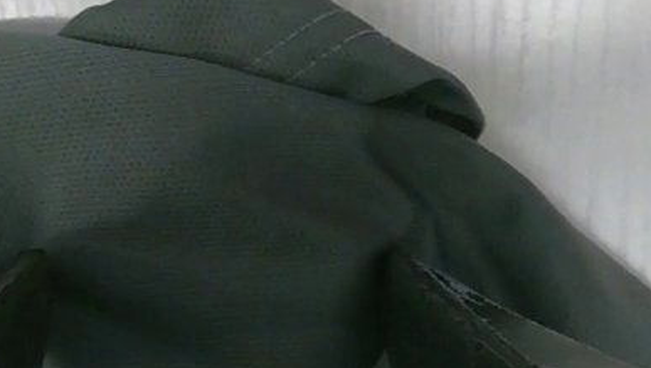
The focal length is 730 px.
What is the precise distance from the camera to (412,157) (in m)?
0.145

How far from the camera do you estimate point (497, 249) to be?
6.03 inches

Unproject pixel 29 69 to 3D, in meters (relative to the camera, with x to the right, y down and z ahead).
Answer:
(-0.057, -0.022, 0.134)

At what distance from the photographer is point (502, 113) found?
0.536 feet

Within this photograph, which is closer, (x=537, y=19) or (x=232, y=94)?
(x=232, y=94)

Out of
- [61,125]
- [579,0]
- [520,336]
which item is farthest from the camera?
[579,0]

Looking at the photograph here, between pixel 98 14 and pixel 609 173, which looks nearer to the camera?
pixel 98 14

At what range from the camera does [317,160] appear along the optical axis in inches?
5.50

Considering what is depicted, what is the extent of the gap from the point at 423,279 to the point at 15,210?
7.8 centimetres

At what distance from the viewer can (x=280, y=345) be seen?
143 mm

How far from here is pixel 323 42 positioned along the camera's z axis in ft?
0.457

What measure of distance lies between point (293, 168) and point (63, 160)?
0.044m

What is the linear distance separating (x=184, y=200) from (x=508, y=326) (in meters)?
0.062

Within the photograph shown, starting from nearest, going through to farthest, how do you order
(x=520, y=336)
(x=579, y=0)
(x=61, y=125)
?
(x=520, y=336) → (x=61, y=125) → (x=579, y=0)

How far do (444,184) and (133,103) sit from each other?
0.062m

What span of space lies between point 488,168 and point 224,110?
0.174 ft

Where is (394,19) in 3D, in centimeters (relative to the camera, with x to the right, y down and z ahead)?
(1.4, -3.5, 15.8)

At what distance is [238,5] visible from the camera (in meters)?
0.138

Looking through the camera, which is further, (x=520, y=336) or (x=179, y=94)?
(x=179, y=94)

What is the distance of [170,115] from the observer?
13.4 centimetres

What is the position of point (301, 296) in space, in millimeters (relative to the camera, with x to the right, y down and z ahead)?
(-5, 21, 142)

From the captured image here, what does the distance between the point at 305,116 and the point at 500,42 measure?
0.159ft

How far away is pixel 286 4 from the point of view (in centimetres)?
13.9
